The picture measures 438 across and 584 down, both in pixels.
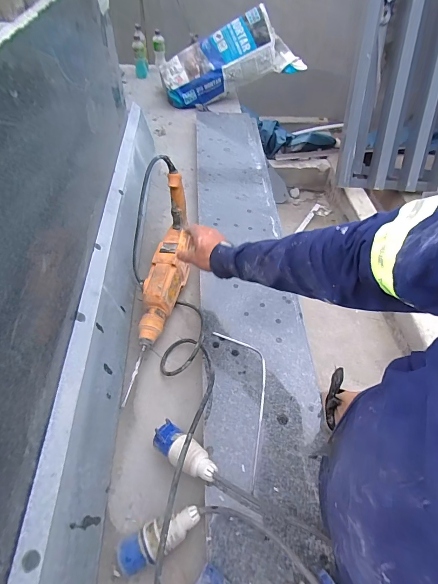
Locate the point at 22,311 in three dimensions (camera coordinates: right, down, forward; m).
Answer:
(-0.230, 0.023, 0.379)

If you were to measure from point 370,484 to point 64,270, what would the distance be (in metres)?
0.479

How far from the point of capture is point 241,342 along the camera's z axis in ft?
2.150

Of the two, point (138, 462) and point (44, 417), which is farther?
point (138, 462)

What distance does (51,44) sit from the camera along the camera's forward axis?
1.488 ft

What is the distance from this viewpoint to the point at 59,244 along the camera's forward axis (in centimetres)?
48.1

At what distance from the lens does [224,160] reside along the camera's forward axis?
1062 millimetres

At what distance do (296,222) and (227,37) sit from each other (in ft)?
3.503

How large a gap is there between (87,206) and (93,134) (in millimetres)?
167

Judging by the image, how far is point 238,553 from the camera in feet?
1.496

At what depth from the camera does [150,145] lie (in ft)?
3.587

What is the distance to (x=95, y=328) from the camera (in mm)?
567

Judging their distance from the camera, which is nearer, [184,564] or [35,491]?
[35,491]

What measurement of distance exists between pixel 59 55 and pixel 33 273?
34.6 cm

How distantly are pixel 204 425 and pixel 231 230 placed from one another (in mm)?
506

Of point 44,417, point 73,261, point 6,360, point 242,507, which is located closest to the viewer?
point 6,360

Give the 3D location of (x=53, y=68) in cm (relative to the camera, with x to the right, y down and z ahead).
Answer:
(-24.3, -32.9, 46.5)

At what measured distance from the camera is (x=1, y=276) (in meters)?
0.341

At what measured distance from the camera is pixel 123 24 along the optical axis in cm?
147.5

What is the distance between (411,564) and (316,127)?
2.529m

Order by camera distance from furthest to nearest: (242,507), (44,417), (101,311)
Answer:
1. (101,311)
2. (242,507)
3. (44,417)

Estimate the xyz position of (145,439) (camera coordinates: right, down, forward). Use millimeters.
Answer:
(-129, 260, 575)
